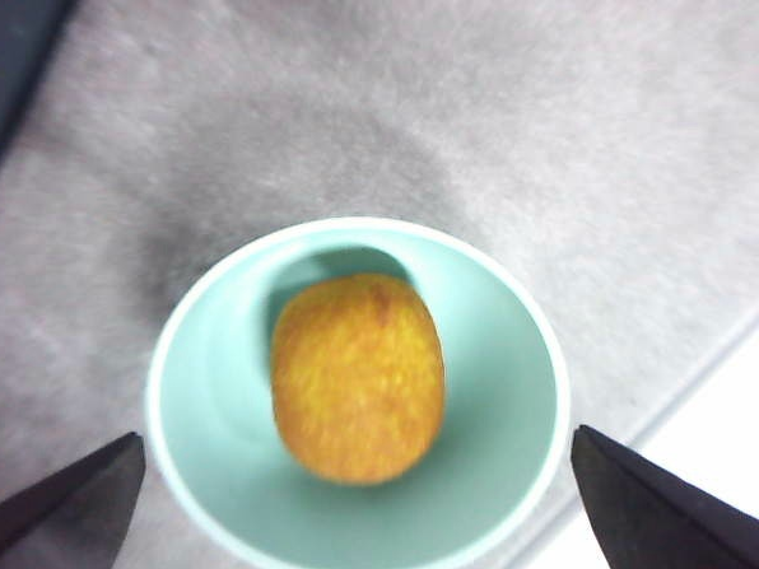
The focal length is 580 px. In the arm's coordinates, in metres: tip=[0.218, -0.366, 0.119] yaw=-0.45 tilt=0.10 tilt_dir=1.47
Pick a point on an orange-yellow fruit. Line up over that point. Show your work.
Orange-yellow fruit: at (358, 377)
Where the gripper would land: (370, 356)
Gap right in the image ≈ -0.004 m
Gap up in the image ≈ -0.006 m
Image right, in the arm's axes = (cos(yaw), sin(yaw)) = (cos(-0.45), sin(-0.45)) = (0.900, -0.435)
Image up, in the arm's axes = (-sin(yaw), cos(yaw)) = (0.435, 0.900)
Move = gap right × image right + gap up × image up = -0.004 × (0.900, -0.435) + (-0.006) × (0.435, 0.900) = (-0.006, -0.004) m
New position = tip + move = (0.218, -0.366) + (-0.006, -0.004) = (0.212, -0.370) m
Distance to move = √((-0.006)² + (-0.004)²) = 0.007 m
Lined up before moving (within 0.02 m)? 0.007 < 0.02, so yes
